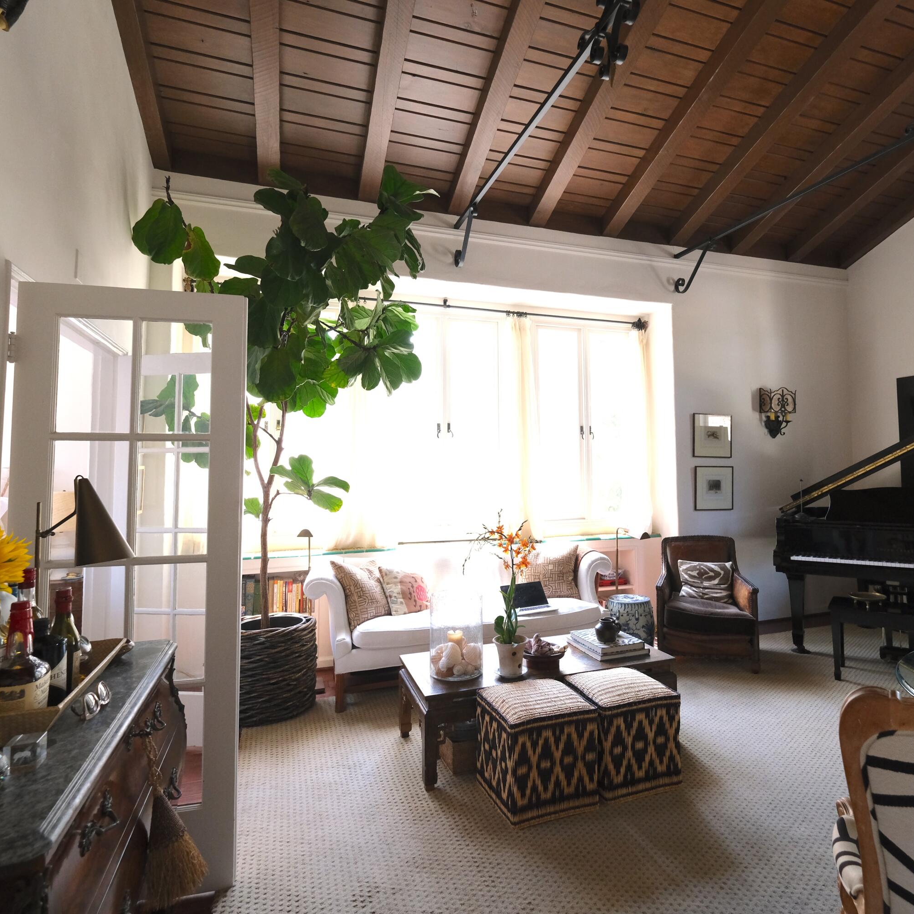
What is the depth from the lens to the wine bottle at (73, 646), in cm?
133.7
